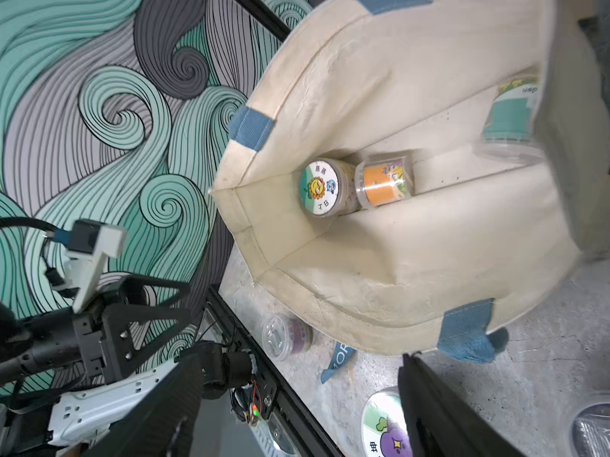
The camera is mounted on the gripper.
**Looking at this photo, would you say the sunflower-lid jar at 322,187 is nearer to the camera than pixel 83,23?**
Yes.

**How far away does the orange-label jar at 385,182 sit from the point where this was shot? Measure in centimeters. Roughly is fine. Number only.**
35

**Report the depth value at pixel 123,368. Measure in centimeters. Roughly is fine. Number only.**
23

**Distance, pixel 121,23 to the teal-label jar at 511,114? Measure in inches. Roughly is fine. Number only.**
29

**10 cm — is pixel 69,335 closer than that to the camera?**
No.

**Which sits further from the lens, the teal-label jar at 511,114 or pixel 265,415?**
pixel 265,415

